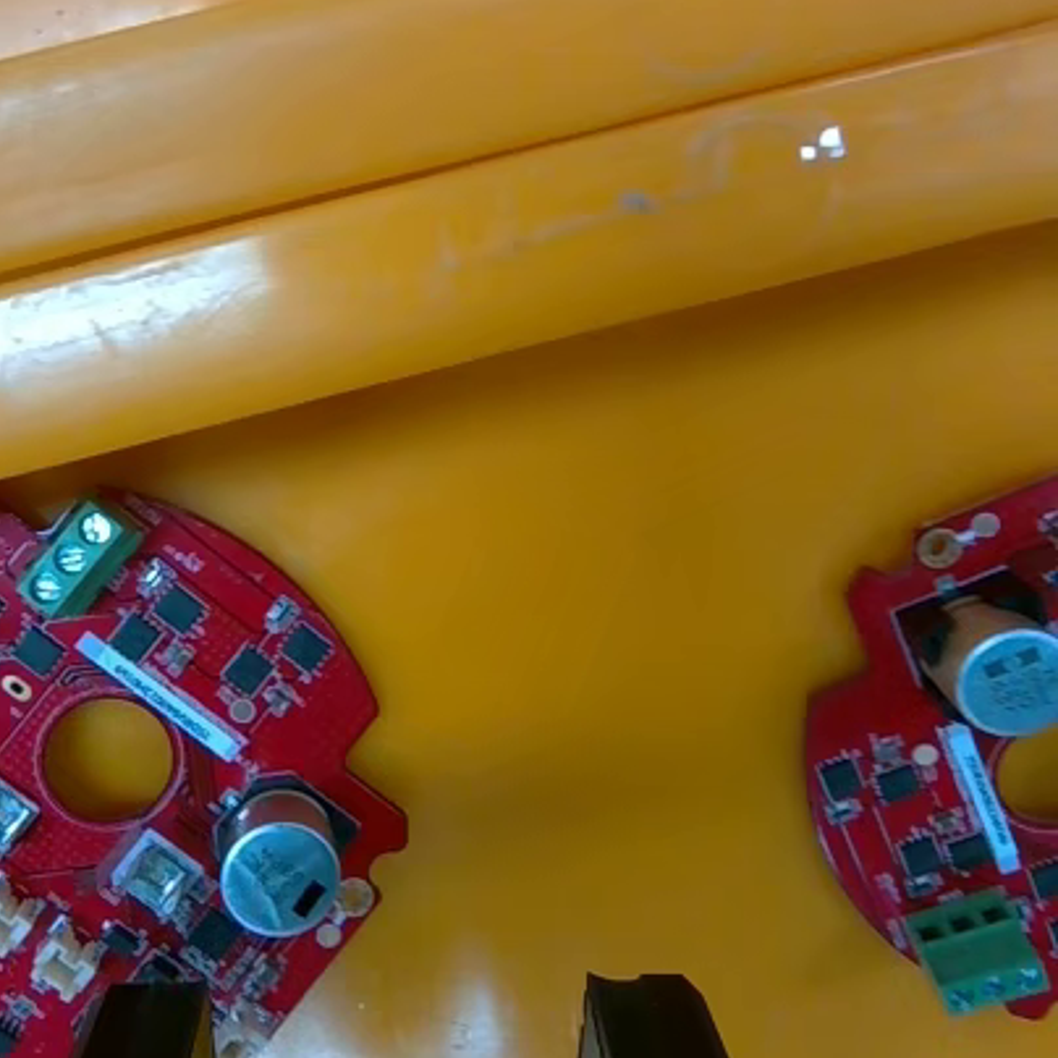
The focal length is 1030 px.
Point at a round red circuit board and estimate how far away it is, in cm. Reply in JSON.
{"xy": [907, 807], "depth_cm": 16.1}
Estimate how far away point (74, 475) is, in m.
0.147
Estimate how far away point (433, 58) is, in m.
0.079
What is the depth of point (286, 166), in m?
0.080
